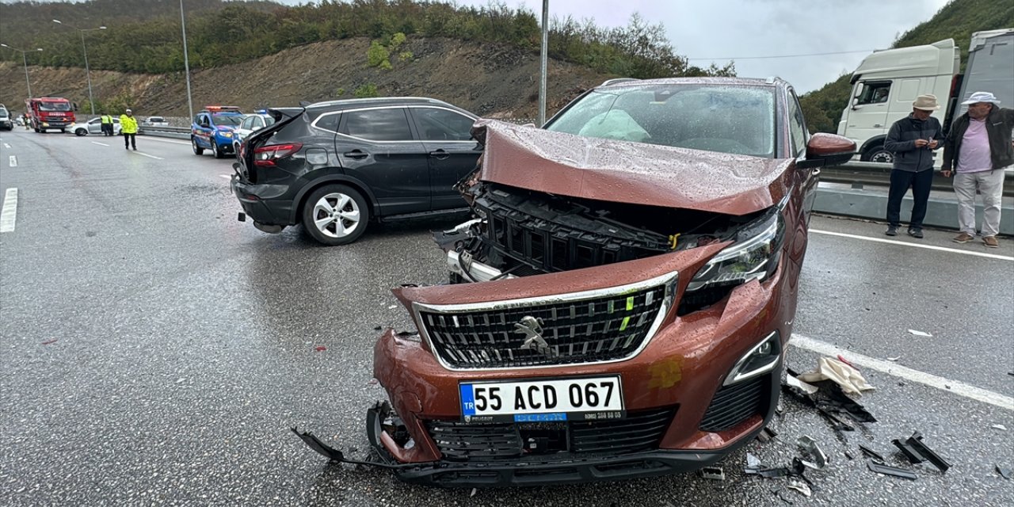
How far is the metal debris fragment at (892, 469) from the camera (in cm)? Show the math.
Edges: (867, 464), (917, 477)
True size ≈ 21.3 cm
Size in pixels = √((917 - 867)² + (477 - 464)²) = 52 px
Focal length ≈ 530 px
Distance = focal length · true size / size in pixels = 530 · 21.3 / 52 = 217.1 cm
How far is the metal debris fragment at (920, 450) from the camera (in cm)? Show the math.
Edges: (892, 440), (950, 466)
True size ≈ 27.4 cm
Size in pixels = √((950 - 892)² + (466 - 440)²) = 64 px
Distance = focal length · true size / size in pixels = 530 · 27.4 / 64 = 226.9 cm
